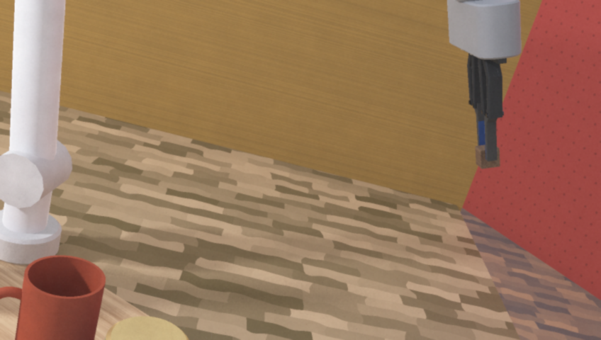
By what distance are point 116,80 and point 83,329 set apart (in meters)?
0.77

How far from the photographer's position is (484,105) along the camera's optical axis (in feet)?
2.40

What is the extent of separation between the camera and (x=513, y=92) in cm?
336.5

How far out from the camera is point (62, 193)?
105.9 centimetres

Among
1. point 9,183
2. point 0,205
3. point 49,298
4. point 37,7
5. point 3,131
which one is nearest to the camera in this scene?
point 49,298

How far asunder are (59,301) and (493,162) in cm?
45.1

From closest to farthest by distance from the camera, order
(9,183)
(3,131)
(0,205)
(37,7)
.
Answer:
(37,7)
(9,183)
(0,205)
(3,131)

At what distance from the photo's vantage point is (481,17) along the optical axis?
66.5cm

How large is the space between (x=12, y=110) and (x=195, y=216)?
1.163 feet

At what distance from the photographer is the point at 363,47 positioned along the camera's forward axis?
1329 mm

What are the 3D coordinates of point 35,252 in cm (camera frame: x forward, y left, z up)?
(86.7, 31.7, -9.9)

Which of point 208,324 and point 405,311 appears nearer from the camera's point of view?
point 208,324

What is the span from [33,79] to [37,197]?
13.7 cm

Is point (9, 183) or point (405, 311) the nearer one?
point (9, 183)

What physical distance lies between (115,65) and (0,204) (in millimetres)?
436

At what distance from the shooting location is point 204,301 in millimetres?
902

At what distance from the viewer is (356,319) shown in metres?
0.96

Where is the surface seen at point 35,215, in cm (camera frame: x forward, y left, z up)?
(86.6, 31.6, -5.5)

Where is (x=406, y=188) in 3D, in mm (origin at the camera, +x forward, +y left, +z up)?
(1432, -209, -36)

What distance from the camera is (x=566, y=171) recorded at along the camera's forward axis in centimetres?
315.9

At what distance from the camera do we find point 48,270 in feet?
2.30

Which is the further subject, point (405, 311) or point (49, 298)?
point (405, 311)

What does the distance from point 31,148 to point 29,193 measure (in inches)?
2.07
